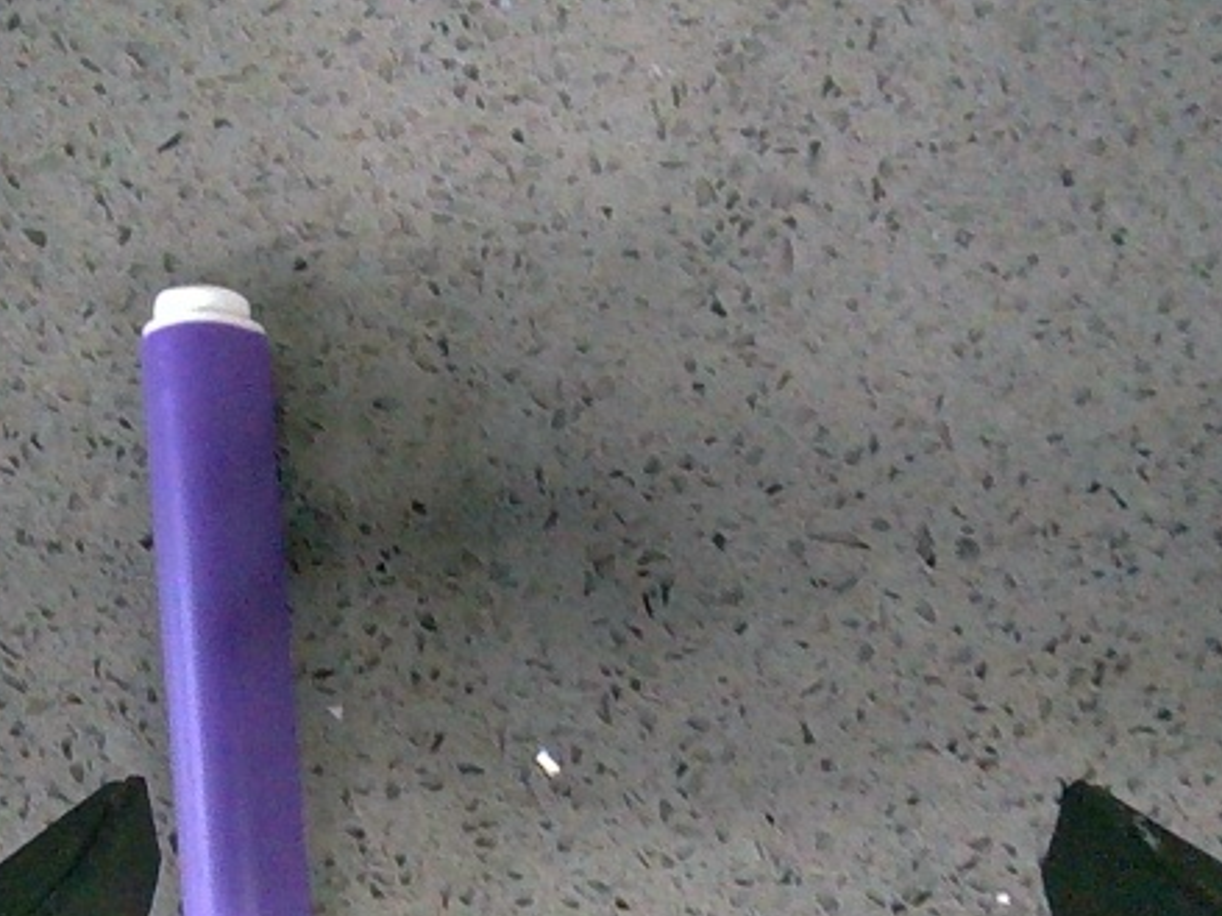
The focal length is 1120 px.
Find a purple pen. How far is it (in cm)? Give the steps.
Pixel: (204, 352)
Edges: (174, 772), (299, 762)
Apparent span = √((299 - 174)² + (772 - 762)²) = 125 px
Actual span ≈ 1.5 cm
Distance from the camera = focal length × actual span / apparent span = 1120 × 1.5 / 125 = 13.4 cm
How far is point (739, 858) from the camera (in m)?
0.144
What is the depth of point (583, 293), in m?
0.148
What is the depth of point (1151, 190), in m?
0.150
